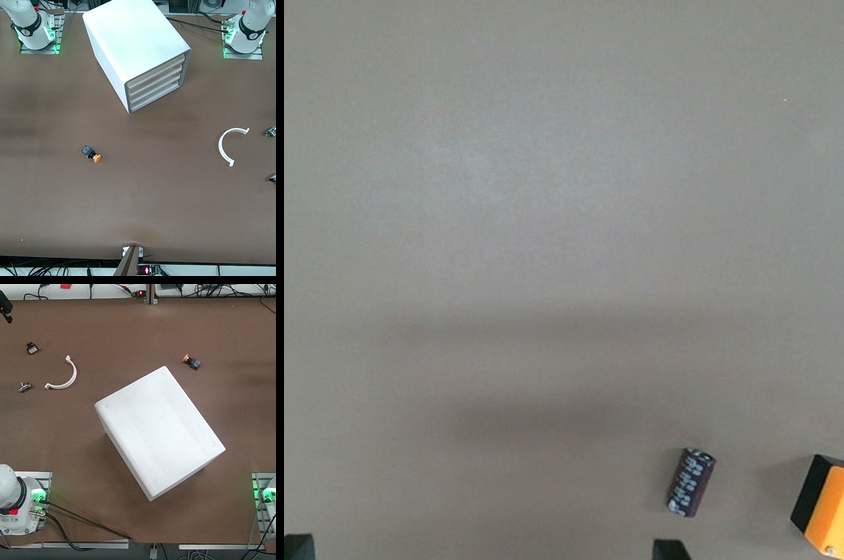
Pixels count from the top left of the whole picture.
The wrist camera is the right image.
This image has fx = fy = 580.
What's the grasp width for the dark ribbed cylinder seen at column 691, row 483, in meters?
0.034

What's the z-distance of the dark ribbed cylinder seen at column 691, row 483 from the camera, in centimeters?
55.1

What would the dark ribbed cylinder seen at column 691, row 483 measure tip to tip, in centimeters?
6.5

